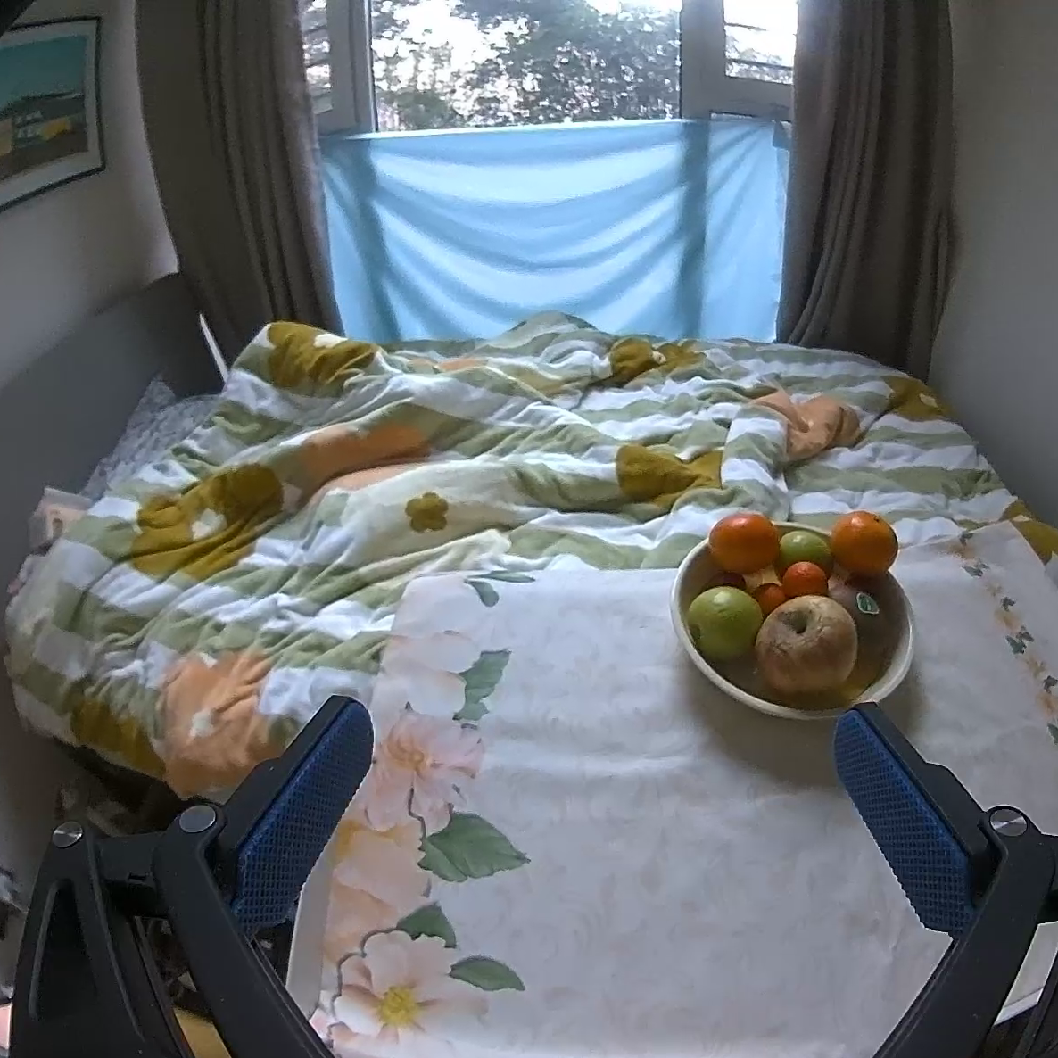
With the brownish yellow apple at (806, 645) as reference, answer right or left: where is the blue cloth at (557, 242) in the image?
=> left
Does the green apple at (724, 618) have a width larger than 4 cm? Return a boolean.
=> true
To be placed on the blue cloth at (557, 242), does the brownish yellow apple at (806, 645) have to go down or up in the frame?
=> up
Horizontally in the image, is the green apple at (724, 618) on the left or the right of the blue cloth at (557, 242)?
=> right
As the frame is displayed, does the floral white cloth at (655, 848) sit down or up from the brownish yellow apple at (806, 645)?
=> down
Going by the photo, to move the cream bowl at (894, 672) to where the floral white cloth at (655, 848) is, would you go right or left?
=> left
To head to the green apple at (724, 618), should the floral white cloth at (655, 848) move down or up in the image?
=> up
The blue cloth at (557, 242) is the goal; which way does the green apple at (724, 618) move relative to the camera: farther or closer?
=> farther
